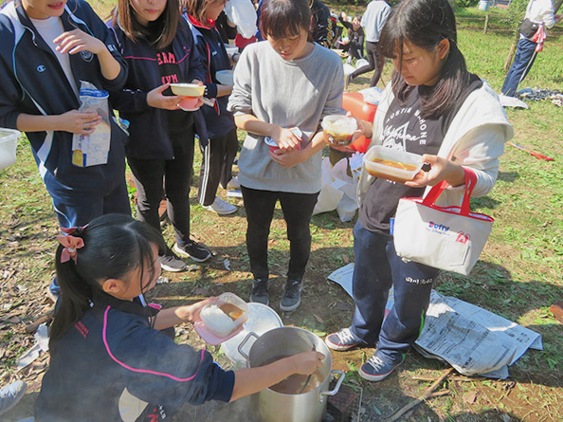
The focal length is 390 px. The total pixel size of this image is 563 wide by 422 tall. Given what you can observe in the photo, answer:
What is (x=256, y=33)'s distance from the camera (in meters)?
4.25

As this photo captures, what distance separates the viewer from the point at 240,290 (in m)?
3.21

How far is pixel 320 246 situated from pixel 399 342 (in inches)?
61.2

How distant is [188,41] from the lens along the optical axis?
2.70m

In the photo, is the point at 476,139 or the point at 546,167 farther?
the point at 546,167

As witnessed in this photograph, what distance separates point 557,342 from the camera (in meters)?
2.83

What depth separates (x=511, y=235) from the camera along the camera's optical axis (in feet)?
13.5

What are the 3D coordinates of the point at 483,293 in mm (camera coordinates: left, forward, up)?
(-1724, 3293, -702)

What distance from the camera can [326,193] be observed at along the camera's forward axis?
13.7ft

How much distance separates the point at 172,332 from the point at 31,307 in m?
1.41

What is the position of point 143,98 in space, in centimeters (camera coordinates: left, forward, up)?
(88, 245, 72)

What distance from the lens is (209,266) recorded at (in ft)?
11.3

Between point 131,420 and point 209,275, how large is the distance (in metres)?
1.78

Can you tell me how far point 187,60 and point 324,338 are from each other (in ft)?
7.29

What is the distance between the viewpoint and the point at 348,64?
9.29 metres

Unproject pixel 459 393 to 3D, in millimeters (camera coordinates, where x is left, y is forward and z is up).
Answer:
(-1126, 2454, -1153)

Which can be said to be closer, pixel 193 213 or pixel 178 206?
pixel 178 206

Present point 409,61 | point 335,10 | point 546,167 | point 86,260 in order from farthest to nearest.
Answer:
1. point 335,10
2. point 546,167
3. point 409,61
4. point 86,260

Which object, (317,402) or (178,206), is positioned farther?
(178,206)

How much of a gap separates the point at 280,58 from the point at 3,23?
1.36 m

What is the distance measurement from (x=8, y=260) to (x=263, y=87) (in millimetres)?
2690

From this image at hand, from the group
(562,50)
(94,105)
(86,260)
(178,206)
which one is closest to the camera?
(86,260)

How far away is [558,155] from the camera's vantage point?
19.8 feet
